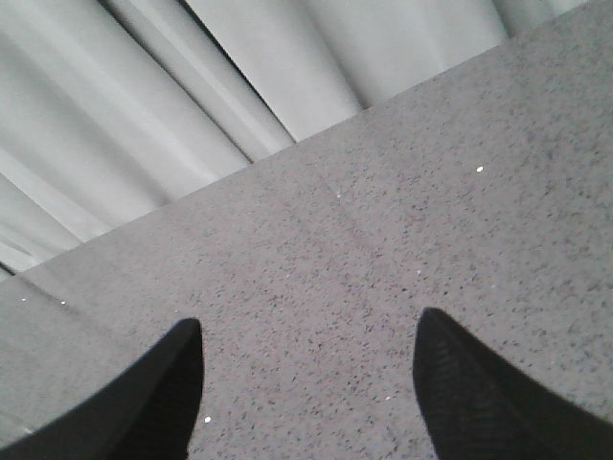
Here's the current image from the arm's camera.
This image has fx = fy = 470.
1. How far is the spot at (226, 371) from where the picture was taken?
38.0 cm.
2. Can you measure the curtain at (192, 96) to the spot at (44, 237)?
42.1 cm.
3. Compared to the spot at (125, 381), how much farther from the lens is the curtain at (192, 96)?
50.6 cm.
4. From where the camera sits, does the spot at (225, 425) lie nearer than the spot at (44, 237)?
Yes.
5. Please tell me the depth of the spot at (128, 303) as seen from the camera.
56.2 cm.
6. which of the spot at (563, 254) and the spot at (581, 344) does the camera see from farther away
The spot at (563, 254).
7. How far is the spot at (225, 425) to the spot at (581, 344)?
23.9 cm.
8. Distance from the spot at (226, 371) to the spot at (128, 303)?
23.6 cm.
